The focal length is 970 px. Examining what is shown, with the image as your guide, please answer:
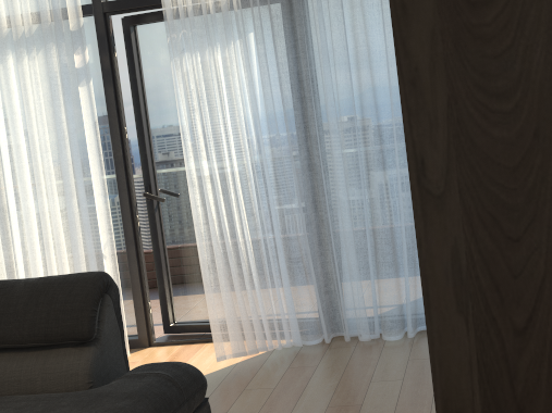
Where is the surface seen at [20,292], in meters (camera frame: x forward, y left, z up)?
(3.98, 1.04, -0.35)

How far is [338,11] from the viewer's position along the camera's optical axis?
509 centimetres

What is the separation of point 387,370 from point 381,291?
1.90ft

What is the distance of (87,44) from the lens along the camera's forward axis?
18.8 ft

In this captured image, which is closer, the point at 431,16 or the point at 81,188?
the point at 431,16

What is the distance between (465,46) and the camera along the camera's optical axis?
0.76 meters

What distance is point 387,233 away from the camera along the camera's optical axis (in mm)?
5152

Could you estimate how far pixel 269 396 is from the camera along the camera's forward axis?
4.58 meters

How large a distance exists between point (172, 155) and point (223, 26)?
97 cm

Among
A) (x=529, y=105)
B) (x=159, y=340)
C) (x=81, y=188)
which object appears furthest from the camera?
(x=159, y=340)

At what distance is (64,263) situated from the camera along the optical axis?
562 centimetres

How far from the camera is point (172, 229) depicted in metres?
5.94

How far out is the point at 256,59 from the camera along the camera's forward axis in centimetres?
533

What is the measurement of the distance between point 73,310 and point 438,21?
3.27 meters

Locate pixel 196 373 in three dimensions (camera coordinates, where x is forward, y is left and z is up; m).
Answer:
(3.92, 0.32, -0.67)

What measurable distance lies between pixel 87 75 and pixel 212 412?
2093 mm

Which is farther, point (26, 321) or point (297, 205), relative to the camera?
point (297, 205)

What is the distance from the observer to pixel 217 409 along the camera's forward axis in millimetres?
4486

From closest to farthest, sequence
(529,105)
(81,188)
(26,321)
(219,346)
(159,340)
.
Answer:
(529,105) → (26,321) → (219,346) → (81,188) → (159,340)

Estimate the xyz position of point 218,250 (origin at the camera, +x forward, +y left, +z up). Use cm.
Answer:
(514, 30, -23)

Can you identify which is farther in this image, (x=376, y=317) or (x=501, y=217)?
(x=376, y=317)

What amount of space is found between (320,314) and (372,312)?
285 millimetres

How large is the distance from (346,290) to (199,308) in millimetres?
1051
